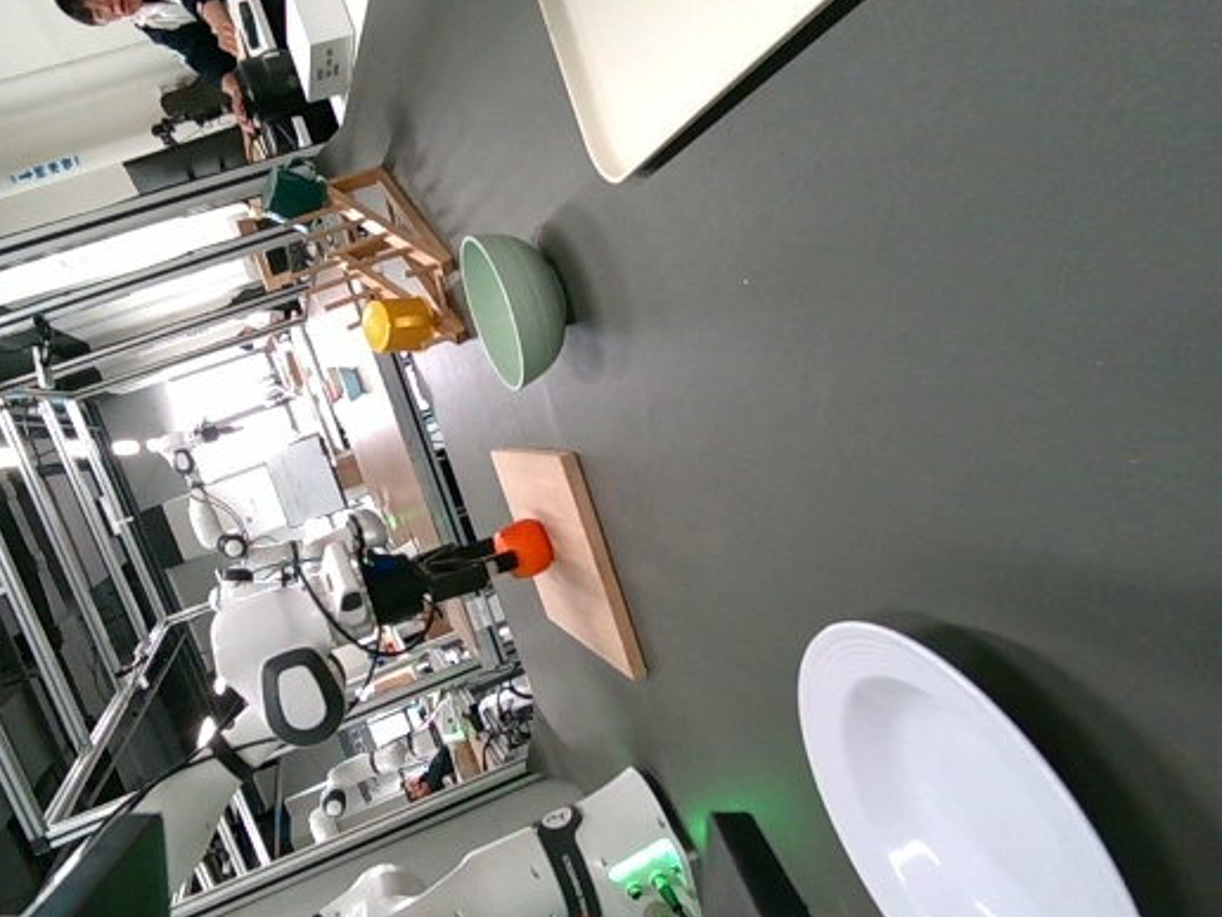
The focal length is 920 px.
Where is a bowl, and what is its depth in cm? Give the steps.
Position in the image: (510, 285)
Opposite edges: (494, 235), (540, 372)
Span in pixels = sqrt((540 - 494)^2 + (372 - 235)^2) = 145 px
Real span ≈ 11.4 cm
Depth = focal length * real span / span in pixels = 920 * 11.4 / 145 = 72.3 cm
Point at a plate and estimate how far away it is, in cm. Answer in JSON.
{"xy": [974, 849], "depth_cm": 44.8}
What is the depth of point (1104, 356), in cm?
28.8
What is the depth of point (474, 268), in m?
0.79
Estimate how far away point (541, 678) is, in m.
1.54
